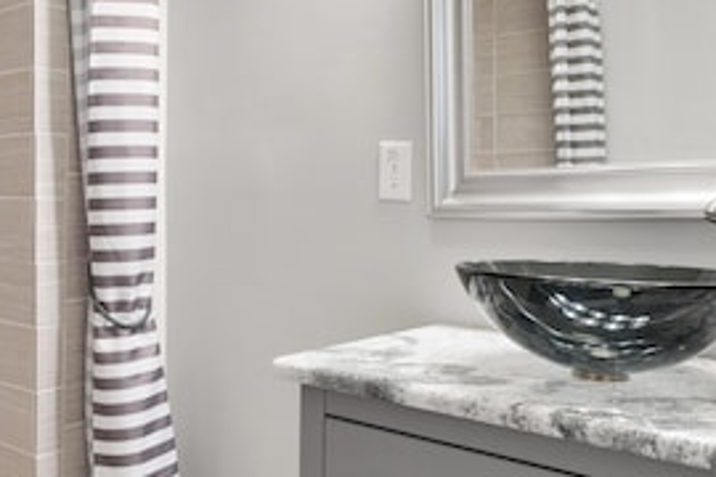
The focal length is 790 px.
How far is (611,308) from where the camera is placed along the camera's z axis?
964 mm

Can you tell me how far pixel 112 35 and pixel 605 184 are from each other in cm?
103

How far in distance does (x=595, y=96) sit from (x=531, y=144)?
131 mm

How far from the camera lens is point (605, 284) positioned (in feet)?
3.14

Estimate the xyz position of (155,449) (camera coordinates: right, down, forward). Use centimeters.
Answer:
(-45, 46, 175)

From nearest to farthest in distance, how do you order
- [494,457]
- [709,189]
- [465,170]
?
[494,457] → [709,189] → [465,170]

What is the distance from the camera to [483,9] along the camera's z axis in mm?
1451

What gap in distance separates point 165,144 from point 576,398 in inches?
51.8

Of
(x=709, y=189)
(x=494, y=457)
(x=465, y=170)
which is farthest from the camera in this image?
(x=465, y=170)

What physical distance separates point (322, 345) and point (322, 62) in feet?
2.00

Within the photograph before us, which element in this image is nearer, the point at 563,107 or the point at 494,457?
the point at 494,457

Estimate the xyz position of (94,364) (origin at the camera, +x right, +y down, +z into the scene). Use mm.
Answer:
(-578, 272, 1697)

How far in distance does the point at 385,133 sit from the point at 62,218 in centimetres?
74

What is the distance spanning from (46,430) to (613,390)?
4.07 feet

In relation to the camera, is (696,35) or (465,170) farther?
(465,170)

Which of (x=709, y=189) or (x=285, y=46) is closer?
(x=709, y=189)

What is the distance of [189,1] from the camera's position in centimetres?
189

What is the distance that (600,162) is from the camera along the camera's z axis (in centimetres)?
135

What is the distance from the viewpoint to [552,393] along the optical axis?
1.00 metres

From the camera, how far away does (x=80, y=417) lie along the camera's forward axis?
178cm

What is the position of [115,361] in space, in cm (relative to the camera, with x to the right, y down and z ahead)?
(-53, 26, 169)

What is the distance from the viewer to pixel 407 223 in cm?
158

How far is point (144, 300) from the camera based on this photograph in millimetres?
1727
